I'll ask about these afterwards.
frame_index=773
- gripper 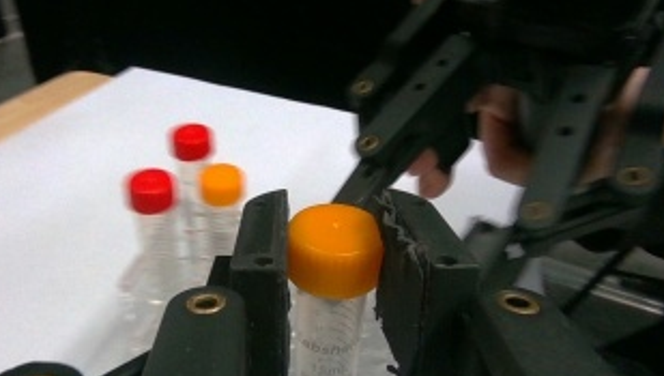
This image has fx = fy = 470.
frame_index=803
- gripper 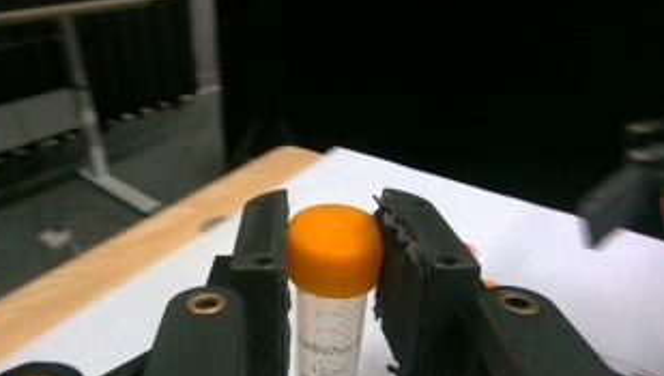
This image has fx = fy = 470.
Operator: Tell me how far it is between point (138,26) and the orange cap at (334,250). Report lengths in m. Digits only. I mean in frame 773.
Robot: 1.404
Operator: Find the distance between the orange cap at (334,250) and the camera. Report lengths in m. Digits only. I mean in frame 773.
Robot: 0.084
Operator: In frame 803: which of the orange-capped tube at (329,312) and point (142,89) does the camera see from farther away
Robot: point (142,89)
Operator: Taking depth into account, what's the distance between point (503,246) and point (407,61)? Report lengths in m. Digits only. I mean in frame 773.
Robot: 0.075
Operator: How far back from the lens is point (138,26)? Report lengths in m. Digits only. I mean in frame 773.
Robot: 1.291
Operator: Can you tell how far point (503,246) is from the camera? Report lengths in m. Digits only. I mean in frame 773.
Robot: 0.122
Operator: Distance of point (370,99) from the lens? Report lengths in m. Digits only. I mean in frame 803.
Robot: 1.338
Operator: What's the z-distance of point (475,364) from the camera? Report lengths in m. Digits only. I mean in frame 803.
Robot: 0.072
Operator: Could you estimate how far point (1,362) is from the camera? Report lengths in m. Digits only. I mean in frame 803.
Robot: 0.339
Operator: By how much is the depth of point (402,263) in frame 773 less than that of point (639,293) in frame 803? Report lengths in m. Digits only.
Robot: 0.382
